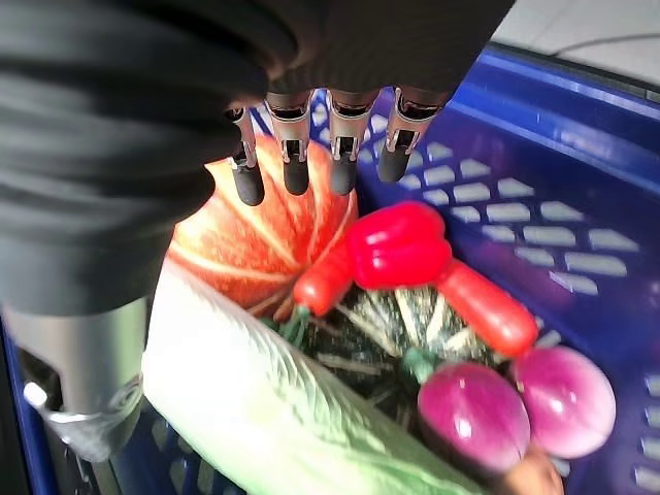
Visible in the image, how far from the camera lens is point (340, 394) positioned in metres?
0.197

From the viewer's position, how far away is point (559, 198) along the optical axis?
0.646 feet

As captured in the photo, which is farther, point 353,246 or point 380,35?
point 353,246

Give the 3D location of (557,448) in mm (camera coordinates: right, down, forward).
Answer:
(155, 118, 204)

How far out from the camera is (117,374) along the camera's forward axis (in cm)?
6.7

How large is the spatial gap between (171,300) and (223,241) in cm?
7.4

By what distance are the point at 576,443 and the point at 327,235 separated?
0.774 feet

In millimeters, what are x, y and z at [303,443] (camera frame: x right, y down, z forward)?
(-5, 97, 173)

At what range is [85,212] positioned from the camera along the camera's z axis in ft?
0.164

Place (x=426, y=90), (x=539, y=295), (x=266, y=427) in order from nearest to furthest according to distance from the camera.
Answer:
(x=426, y=90)
(x=266, y=427)
(x=539, y=295)

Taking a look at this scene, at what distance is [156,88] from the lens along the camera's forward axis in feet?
0.154

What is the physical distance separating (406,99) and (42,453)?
22.1 centimetres

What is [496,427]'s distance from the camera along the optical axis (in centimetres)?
19.6

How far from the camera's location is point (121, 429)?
0.076 meters

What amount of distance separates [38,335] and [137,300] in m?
0.016

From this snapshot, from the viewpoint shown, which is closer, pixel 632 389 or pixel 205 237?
pixel 632 389

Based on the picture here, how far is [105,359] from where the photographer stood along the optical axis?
6.3 centimetres

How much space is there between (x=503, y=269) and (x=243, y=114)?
25.4cm

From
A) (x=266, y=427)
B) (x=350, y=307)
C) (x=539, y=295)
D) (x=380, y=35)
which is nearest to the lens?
(x=380, y=35)

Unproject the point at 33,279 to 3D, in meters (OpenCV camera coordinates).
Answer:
(-0.045, 0.003, 0.052)

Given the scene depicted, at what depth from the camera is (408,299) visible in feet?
1.035

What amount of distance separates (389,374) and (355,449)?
0.423ft

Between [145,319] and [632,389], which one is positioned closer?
[145,319]
